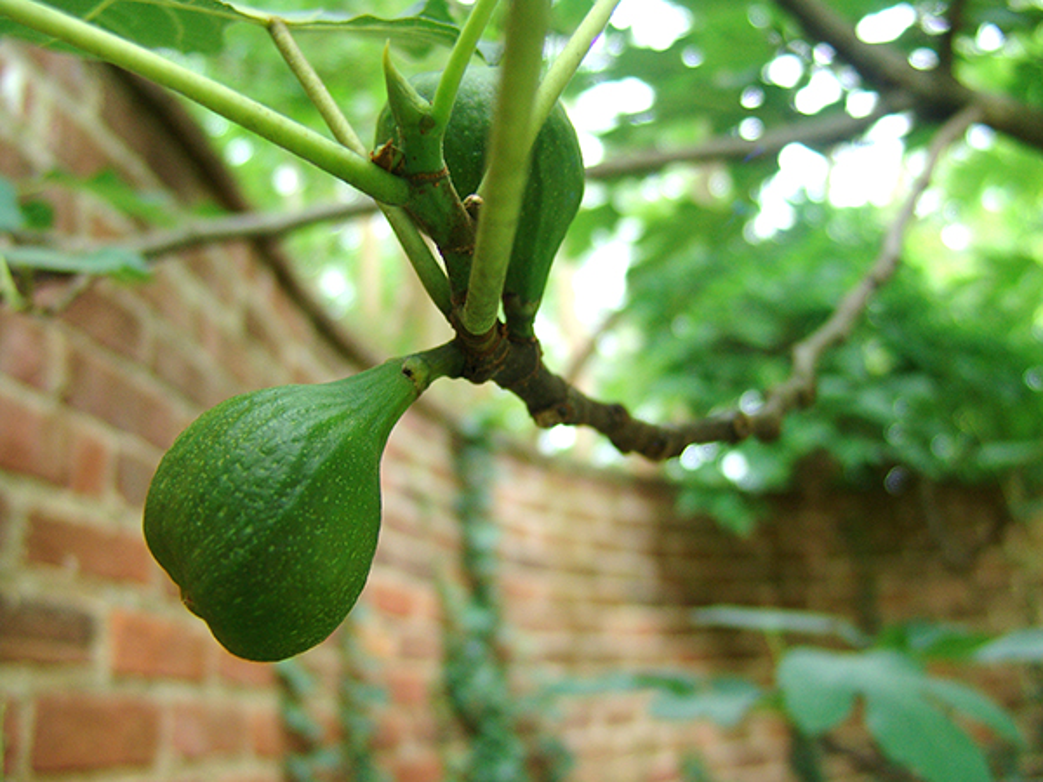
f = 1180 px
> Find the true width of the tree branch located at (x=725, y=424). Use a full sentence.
The estimated width of the tree branch located at (x=725, y=424) is 0.8 cm.
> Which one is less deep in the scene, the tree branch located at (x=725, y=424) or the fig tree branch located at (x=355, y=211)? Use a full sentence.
Out of the tree branch located at (x=725, y=424) and the fig tree branch located at (x=355, y=211), closest to the camera is the tree branch.
